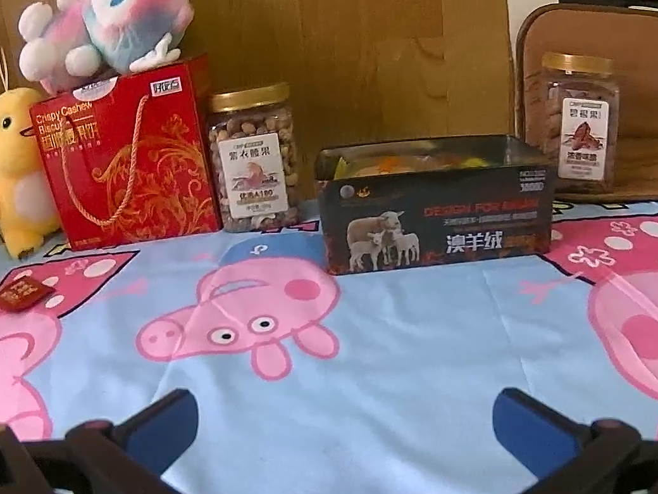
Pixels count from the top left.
Does the dark open box at 435,209 come after or before the image centre in a right-to-left scan?
Before
With col = 1 - int(2 * x / width), which index would the yellow duck toy get, column 1 or column 0?
Column 1
A bar sliding in from the right side of the image would reach which one last, the pink plush or the yellow duck toy?
The yellow duck toy
Using the usual image convention with the origin at the top-left corner, which has a smaller row index: the nut jar or the pink plush?
The pink plush
For an arm entering from the left edge of the camera's view, which of the nut jar or the small red packet at 21,293 is first in line?
The small red packet
To slide the pink plush toward the centre of the photo, which side of it should I push, left or right?
Left
